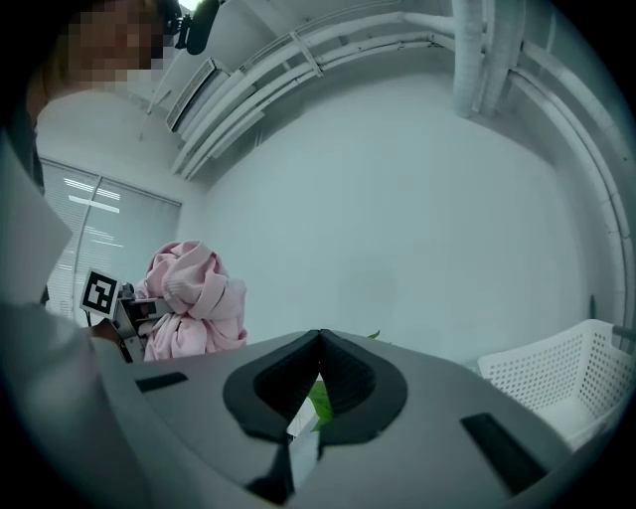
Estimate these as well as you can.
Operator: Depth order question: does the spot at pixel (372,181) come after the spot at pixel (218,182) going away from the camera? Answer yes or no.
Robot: No.
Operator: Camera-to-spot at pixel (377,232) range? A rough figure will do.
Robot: 677 mm, roughly.
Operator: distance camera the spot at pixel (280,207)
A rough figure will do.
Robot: Close to 996 mm.
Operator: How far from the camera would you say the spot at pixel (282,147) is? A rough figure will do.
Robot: Around 1104 mm.
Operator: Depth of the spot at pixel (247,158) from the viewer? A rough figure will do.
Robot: Approximately 1355 mm.
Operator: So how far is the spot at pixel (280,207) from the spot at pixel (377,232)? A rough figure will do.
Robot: ~669 mm
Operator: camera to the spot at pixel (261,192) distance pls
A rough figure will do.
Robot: The depth is 1130 mm.
